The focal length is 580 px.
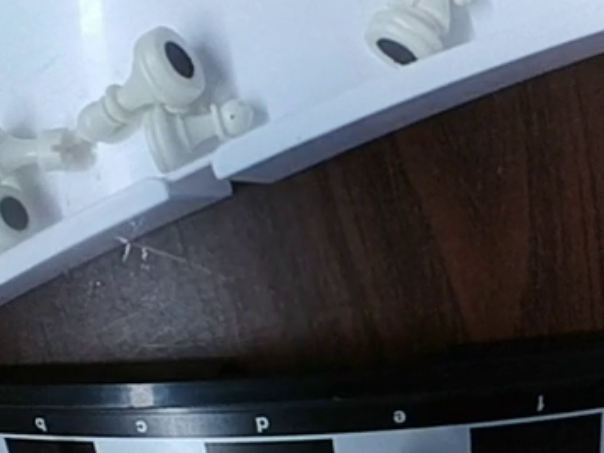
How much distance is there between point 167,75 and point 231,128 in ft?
0.063

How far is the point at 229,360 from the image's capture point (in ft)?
0.476

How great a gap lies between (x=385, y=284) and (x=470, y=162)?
0.036m

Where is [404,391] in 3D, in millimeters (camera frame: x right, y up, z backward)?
(22, -36, -122)

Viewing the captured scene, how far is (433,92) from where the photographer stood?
9.5 cm

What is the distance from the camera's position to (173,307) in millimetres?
147

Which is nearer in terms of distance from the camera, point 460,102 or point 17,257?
point 17,257

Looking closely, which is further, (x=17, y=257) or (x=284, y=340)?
(x=284, y=340)

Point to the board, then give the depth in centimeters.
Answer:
(352, 385), 12.5 centimeters

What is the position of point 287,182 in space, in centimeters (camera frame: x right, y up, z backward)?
(-0.4, 1.1, -13.9)

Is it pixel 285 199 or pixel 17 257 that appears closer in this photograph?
pixel 17 257

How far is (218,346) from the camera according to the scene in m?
0.145

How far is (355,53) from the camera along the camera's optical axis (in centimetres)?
13.0

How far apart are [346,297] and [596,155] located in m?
0.071

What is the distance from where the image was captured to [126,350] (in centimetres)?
15.0

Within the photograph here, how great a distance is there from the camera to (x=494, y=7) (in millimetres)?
124

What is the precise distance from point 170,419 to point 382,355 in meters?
0.055

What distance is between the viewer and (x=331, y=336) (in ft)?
0.460

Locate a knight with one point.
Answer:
[423, 0]
